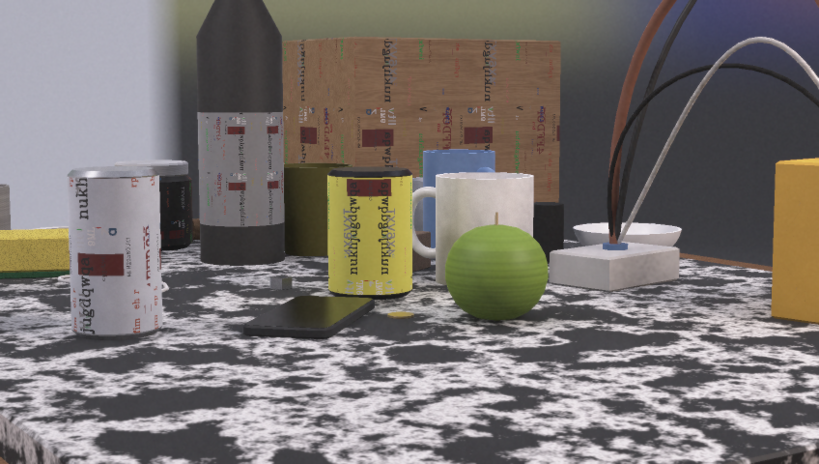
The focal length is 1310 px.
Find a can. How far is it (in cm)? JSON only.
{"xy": [115, 252], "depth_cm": 93.6}
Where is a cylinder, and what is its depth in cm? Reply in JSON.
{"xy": [549, 226], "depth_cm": 134.0}
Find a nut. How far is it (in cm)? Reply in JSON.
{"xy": [280, 282], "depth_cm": 117.5}
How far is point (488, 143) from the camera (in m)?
3.675
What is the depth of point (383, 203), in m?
1.110
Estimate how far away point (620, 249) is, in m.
1.204
